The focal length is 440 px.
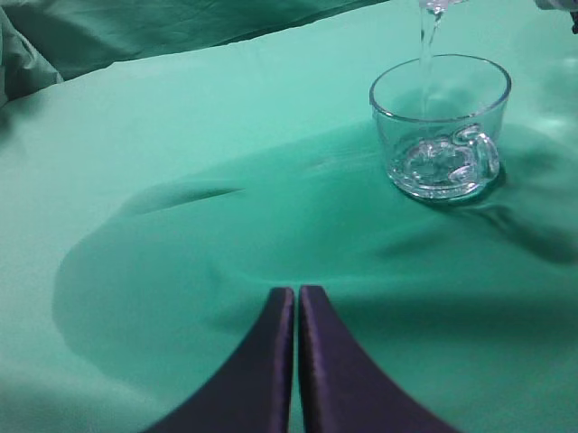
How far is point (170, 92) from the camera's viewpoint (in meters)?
0.551

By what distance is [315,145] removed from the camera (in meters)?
0.406

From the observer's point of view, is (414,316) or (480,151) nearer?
(414,316)

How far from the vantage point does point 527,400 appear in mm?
211

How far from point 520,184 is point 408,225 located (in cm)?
8.5

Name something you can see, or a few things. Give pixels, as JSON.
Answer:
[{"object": "glass", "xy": [442, 126]}]

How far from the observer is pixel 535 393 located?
0.213m

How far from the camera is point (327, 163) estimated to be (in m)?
0.382

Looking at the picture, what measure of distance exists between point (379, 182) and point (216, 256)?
13.8cm

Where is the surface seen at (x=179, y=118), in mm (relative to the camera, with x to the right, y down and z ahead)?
(-124, -94, 501)

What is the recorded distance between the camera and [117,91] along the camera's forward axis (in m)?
0.582

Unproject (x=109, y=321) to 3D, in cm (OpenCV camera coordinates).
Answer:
(-11.9, 8.0, 29.8)

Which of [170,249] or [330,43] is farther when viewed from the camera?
[330,43]

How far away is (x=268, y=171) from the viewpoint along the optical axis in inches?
15.42

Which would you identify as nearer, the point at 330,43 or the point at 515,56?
the point at 515,56

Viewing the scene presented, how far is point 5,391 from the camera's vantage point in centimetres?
27.5

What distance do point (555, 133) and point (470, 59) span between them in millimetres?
96

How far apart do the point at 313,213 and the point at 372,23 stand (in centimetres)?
35.1
